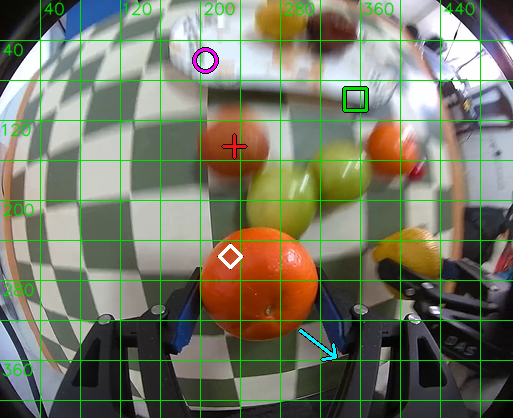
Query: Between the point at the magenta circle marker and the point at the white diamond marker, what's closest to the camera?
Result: The point at the white diamond marker
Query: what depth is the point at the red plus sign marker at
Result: 13.0 centimeters
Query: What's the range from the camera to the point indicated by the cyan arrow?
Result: 20.8 centimeters
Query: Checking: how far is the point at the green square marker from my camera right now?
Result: 17.3 centimeters
